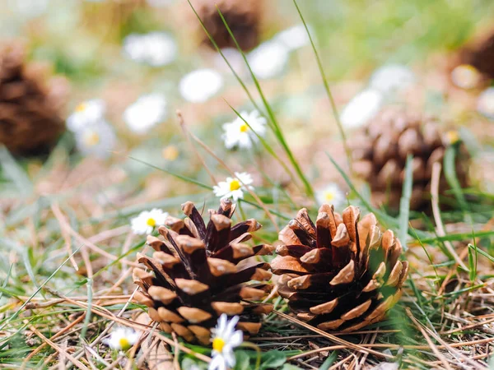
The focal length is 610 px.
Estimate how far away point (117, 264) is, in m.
0.320
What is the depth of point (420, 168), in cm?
33.8
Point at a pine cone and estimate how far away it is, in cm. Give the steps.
Position in the image: (204, 274)
Endpoints: (151, 316), (260, 226)
Apparent span = sqrt((260 - 151)**2 + (316 - 226)**2) = 141 px
Real span ~ 6.0 cm
Depth = focal length * real span / apparent span = 610 * 6.0 / 141 = 26.0 cm
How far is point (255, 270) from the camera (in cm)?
25.9
